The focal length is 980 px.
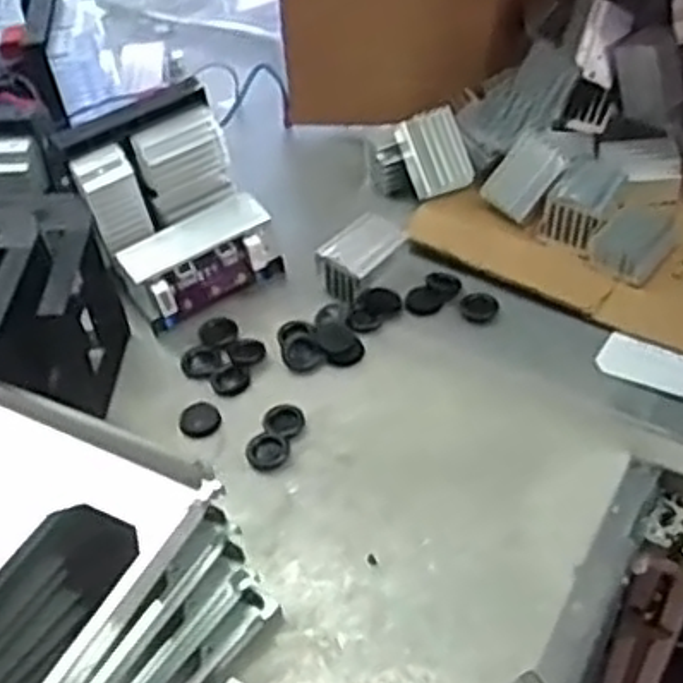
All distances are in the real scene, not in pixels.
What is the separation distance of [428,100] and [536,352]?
25.1 cm

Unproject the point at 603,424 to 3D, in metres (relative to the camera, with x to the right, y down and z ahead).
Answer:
(0.164, 0.052, 0.609)

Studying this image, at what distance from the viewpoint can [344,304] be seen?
0.666 m

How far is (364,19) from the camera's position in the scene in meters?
0.764

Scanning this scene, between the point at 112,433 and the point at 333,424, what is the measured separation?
0.153 m

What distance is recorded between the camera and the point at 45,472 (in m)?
0.483

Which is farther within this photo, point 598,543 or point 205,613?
point 598,543

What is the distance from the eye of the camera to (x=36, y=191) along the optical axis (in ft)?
2.119

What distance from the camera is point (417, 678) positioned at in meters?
0.491

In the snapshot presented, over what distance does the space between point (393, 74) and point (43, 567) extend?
47.3 centimetres

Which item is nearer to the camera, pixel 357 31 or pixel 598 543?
pixel 598 543

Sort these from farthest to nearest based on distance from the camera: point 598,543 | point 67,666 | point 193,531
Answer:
1. point 598,543
2. point 193,531
3. point 67,666

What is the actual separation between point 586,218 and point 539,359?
0.110 meters

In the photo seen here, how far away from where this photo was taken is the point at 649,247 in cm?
66.7

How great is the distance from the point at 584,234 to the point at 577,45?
0.150 metres

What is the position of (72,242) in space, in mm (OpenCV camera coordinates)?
(-159, -59, 593)

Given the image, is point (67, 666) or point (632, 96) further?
point (632, 96)

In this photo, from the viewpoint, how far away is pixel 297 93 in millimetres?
826

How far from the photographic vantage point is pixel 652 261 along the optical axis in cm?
67.5

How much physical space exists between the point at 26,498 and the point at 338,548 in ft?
0.565

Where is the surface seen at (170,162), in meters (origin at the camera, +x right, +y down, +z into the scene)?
(-0.116, -0.122, 0.677)

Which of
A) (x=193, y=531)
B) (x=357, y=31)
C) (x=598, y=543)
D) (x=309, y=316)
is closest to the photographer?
(x=193, y=531)

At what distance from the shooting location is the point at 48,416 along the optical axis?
51.3cm
